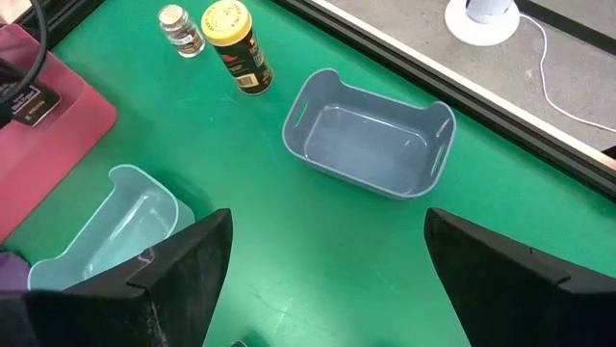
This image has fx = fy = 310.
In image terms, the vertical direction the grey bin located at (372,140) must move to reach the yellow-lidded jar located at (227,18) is up.
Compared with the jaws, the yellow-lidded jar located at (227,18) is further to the left in the image.
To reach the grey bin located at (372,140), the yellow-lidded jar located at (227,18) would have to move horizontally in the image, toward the right.
